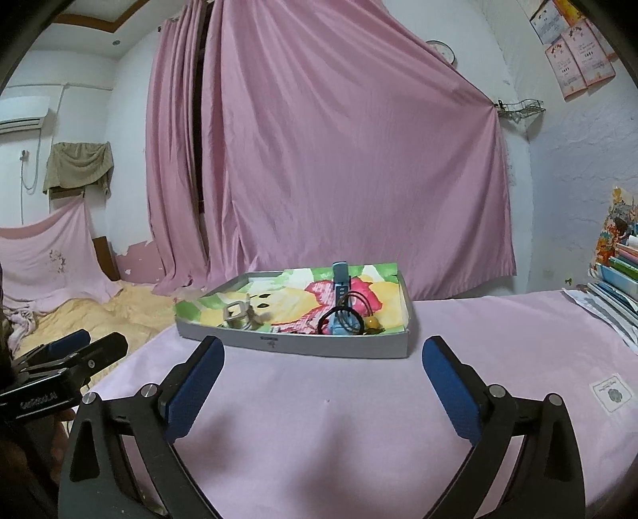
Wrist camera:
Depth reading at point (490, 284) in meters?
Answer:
1.101
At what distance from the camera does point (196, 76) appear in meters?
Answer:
1.119
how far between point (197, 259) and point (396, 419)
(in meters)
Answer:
1.593
